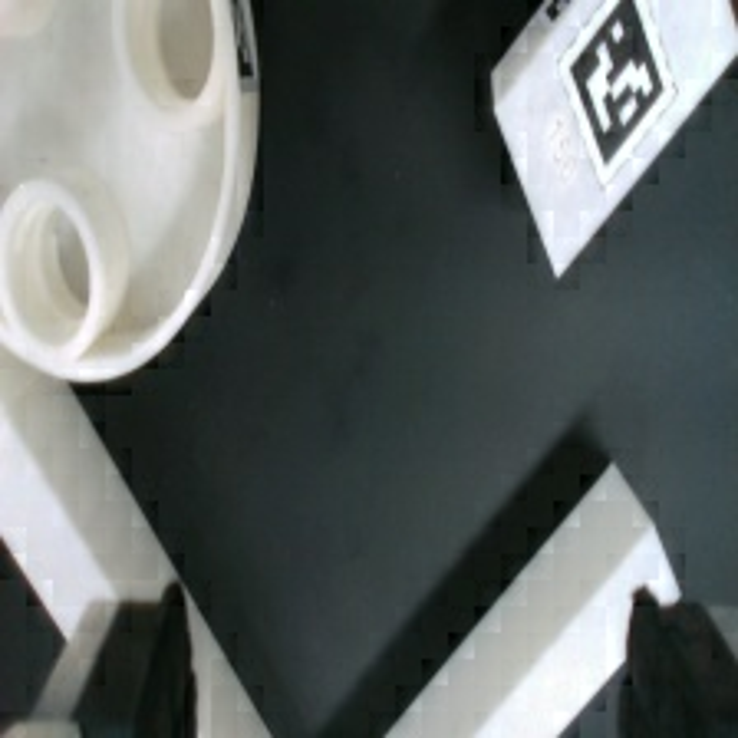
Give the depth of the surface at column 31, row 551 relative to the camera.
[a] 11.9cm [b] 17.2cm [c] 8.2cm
b
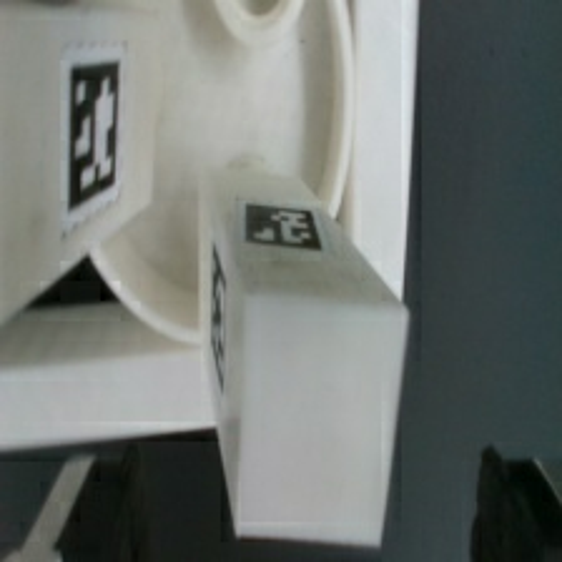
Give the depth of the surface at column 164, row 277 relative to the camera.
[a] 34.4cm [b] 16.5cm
b
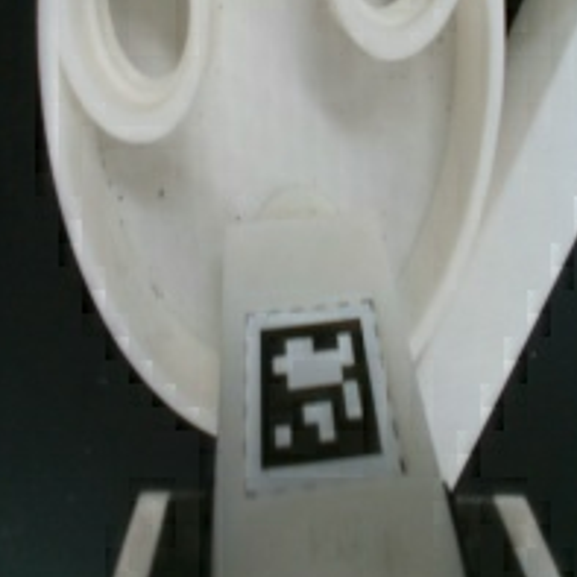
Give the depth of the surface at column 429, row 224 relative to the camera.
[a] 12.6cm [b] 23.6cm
a
